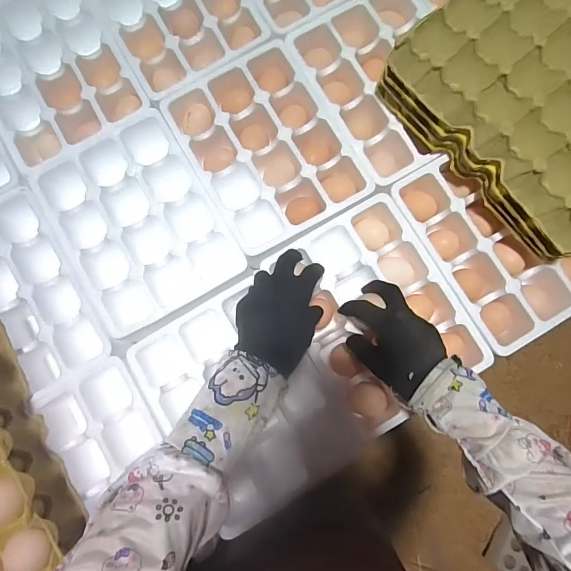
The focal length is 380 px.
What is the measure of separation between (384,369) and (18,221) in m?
0.465

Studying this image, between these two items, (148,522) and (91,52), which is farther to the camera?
(91,52)

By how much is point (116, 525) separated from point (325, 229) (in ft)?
1.149

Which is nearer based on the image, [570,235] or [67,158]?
[570,235]

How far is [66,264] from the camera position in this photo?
0.460 meters

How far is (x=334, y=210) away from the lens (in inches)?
18.25

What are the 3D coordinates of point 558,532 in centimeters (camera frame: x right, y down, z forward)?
(20.1, 18.2, 28.0)

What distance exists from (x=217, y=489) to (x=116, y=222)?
33.8 centimetres

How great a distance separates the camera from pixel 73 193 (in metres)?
0.470

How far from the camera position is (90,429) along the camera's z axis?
0.430 metres

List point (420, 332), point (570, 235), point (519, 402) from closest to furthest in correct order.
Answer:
point (420, 332), point (570, 235), point (519, 402)

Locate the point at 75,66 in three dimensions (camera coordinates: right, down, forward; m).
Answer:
(-0.278, -0.291, 0.502)

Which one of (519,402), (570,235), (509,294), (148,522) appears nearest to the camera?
(148,522)

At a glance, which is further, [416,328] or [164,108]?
[164,108]

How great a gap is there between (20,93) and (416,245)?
559 millimetres

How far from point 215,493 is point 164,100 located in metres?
0.457

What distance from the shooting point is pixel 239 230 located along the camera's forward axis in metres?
0.463

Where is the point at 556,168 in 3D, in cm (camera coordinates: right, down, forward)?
(30.0, -12.9, 41.9)

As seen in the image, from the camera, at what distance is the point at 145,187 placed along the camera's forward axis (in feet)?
1.549

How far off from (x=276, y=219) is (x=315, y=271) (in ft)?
0.327

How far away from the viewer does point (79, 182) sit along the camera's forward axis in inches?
18.58

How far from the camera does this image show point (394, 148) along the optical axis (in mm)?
520

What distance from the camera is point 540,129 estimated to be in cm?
40.8
